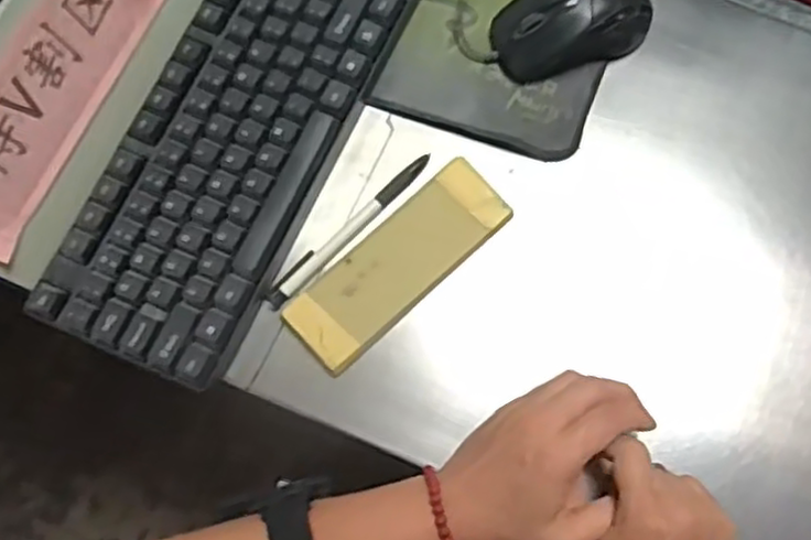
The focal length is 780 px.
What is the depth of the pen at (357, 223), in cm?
49.7
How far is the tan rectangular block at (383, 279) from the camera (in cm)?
48.9
